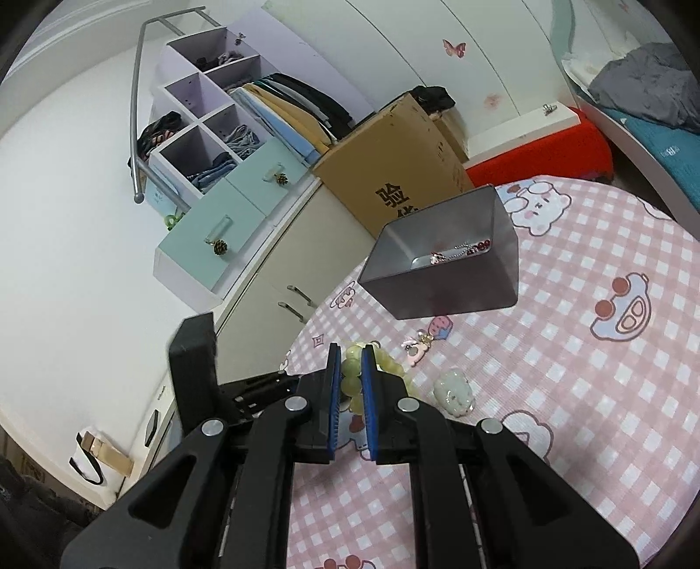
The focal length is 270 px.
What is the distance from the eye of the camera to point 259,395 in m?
0.216

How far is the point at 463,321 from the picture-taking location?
231 mm

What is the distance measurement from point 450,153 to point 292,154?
0.699 meters

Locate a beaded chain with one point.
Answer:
[464,251]

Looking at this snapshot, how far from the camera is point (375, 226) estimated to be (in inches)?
45.29

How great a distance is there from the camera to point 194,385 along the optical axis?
13.6 centimetres

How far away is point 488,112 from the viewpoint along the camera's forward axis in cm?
110.4

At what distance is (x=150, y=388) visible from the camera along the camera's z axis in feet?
2.955

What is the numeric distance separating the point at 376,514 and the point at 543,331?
0.628 ft

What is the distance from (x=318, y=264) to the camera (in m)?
0.986

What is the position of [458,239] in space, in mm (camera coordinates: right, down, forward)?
(124, -52, 286)

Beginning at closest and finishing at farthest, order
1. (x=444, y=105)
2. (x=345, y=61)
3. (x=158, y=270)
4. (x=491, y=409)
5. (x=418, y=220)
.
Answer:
(x=491, y=409) → (x=418, y=220) → (x=158, y=270) → (x=444, y=105) → (x=345, y=61)

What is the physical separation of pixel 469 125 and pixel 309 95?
0.893m

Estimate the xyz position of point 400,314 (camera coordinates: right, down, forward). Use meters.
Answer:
(0.055, 0.031, 0.285)

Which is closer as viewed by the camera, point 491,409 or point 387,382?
point 387,382

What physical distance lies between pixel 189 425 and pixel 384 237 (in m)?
0.269

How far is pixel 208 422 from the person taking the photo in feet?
0.211

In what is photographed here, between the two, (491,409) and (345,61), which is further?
(345,61)
